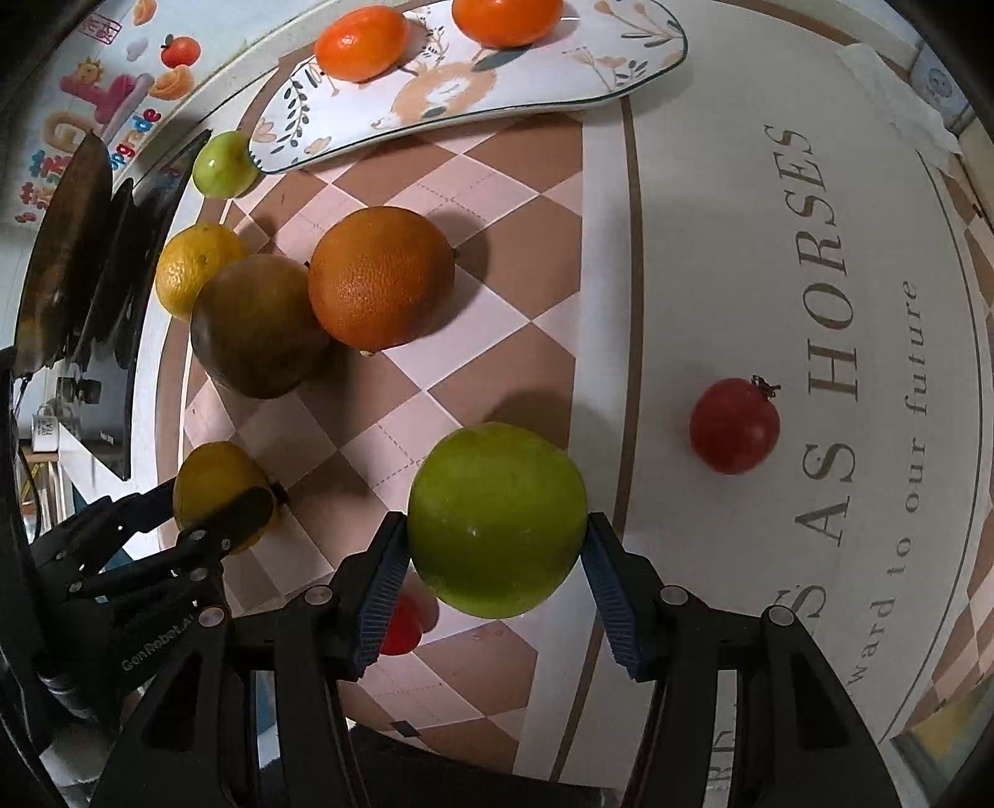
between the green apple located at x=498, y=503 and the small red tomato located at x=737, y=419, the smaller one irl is the small red tomato.
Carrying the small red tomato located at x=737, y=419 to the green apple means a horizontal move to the left in the frame.
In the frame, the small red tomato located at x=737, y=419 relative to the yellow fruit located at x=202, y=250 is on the right.
